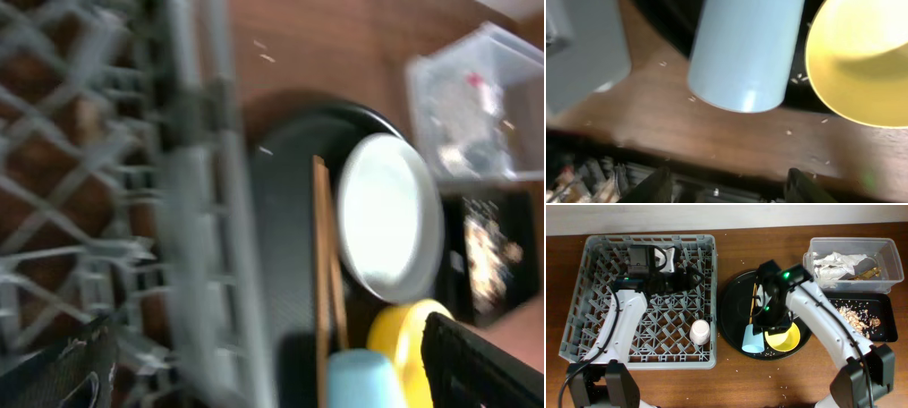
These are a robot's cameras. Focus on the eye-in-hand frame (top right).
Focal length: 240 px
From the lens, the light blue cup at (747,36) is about 14 centimeters away.
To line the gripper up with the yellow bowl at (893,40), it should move 13 centimeters to the right and 3 centimeters up.
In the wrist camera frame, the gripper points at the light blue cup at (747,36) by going up.
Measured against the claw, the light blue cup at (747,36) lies right.
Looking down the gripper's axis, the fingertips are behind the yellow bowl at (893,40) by 12 centimeters.
